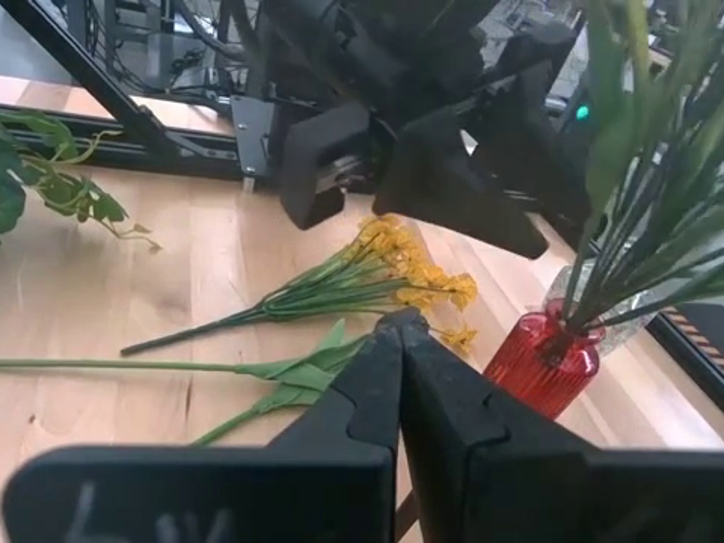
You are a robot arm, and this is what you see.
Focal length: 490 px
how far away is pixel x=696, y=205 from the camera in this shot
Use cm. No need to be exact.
20 cm
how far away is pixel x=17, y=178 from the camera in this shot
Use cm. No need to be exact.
32 cm
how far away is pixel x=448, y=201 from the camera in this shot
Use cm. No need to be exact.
23 cm
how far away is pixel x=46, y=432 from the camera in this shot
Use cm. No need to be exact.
27 cm
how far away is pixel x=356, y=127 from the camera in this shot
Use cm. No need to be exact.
20 cm
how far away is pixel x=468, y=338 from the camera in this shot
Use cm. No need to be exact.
43 cm
